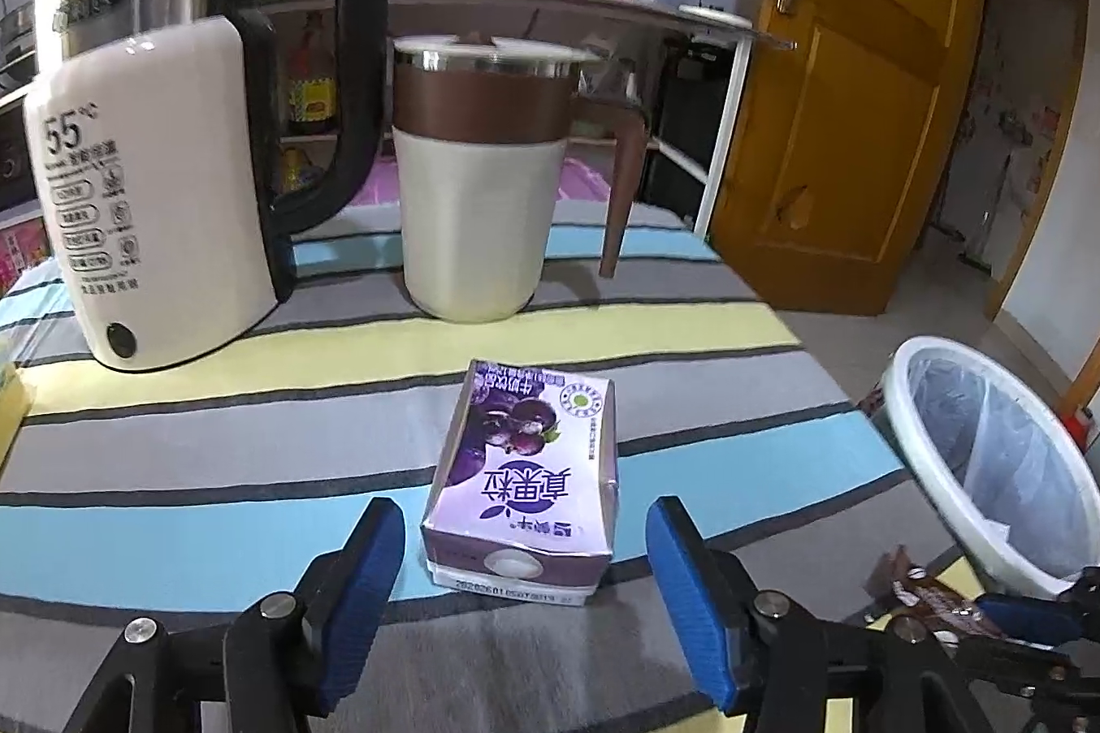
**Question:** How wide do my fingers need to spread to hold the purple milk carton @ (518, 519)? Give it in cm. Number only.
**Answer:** 5.1

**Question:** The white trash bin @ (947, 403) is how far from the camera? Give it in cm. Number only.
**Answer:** 31.9

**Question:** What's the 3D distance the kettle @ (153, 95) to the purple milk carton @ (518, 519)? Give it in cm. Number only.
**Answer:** 21.3

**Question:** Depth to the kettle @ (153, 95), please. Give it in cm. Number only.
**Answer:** 13.5

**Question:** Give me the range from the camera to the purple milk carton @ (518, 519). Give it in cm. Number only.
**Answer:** 12.7

